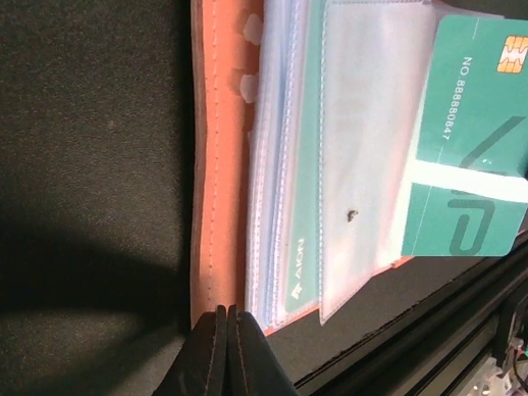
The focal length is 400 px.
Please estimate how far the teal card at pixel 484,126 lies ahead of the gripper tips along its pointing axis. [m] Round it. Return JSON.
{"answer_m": 0.06}
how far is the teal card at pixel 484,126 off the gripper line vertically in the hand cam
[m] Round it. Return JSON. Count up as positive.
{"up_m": 0.03}
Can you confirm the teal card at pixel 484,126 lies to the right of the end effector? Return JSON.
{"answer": true}
